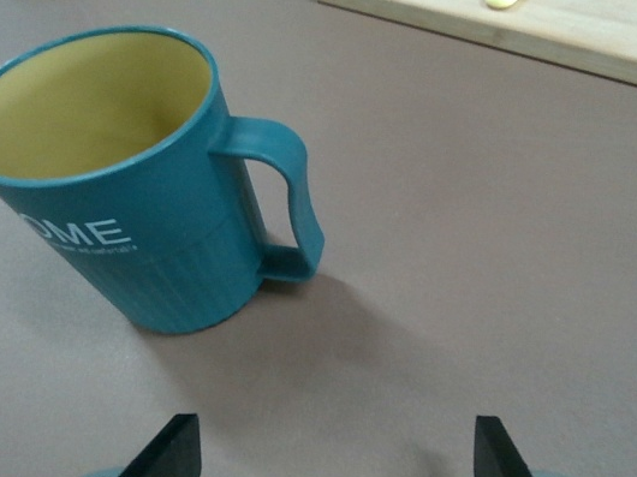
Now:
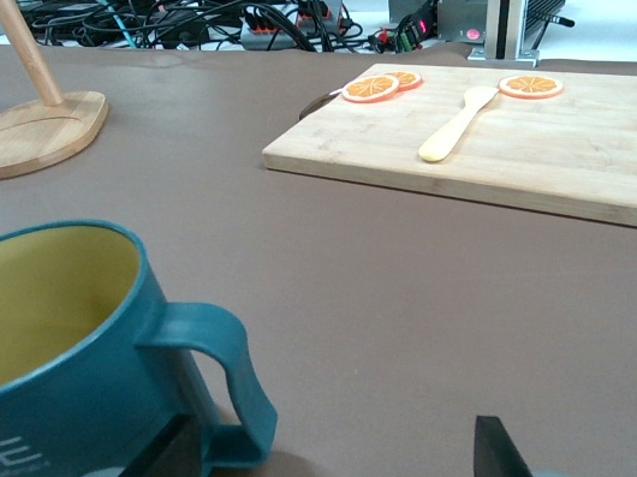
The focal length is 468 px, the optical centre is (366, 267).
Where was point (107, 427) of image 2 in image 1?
[183, 223]
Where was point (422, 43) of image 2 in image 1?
out of view
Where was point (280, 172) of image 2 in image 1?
[331, 7]
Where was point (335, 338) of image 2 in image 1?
[379, 181]
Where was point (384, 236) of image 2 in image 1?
[435, 86]
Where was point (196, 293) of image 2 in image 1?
hidden
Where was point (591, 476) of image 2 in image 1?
[602, 325]
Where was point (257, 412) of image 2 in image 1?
[309, 233]
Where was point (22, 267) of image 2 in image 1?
[92, 71]
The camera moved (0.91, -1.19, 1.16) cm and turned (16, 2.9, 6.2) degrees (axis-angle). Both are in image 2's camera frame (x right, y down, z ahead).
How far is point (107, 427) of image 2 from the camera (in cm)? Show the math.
In image 1: (183, 223)
Lens distortion: small
Corrected for the turn = (183, 223) rotated by (-16, -2.9, -6.2) degrees = (155, 378)
Shift in y = 378 - 427 = -49 px
Pixels from centre = 378 - 267 = 111 px
Depth = (focal length · move down - pixels from centre · move ahead) / shift = (468 · (-1.19) - 111 · 1.16) / (-49) = (-556.92 - 128.76) / (-49) = -685.68 / (-49) = 14.0 cm
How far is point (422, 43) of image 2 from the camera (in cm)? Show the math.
In image 1: out of view, so can't triangulate
Depth by eye ≈ 67.2 cm
